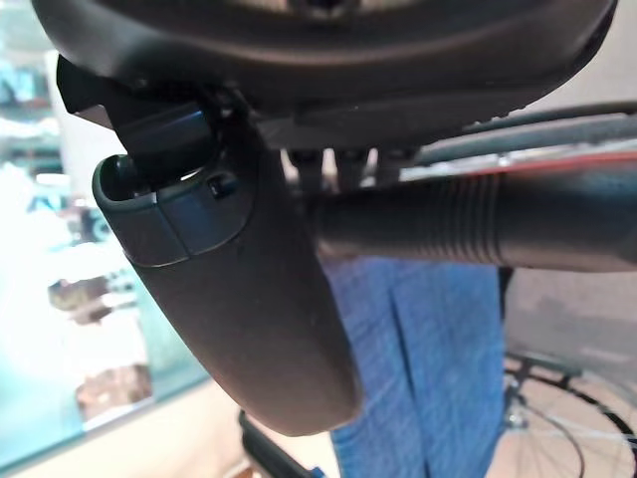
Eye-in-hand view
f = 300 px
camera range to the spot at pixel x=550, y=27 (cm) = 4.4
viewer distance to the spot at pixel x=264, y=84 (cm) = 5.1
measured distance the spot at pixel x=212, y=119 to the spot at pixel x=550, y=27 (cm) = 5.5
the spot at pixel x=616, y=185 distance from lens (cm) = 10.1
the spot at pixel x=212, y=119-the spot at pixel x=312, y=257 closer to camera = spot at pixel x=212, y=119
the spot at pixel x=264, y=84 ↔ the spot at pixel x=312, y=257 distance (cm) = 4.0
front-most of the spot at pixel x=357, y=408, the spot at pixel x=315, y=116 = spot at pixel x=315, y=116
